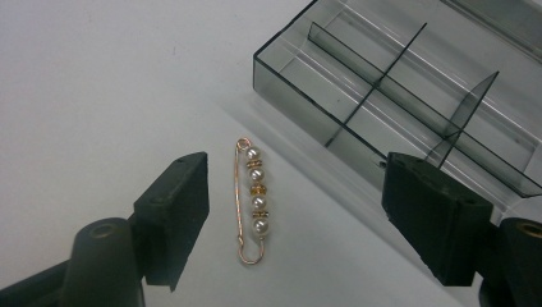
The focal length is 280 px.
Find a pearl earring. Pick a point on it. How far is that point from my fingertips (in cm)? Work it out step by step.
Where the fingertips would meet: at (292, 169), depth ~ 11.2 cm
Pearl earring: at (243, 146), depth ~ 18.0 cm
Forward = object depth - fingertip depth = 18.0 - 11.2 = 6.8 cm
Right of the fingertips ~ -2.6 cm
Down from the fingertips ~ -1.1 cm
Total distance = sqrt(forward**2 + right**2 + down**2) = sqrt(6.8**2 + (-2.6)**2 + (-1.1)**2) = 7.4 cm
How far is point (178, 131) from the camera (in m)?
0.179
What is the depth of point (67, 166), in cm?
16.5
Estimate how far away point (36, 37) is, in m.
0.191
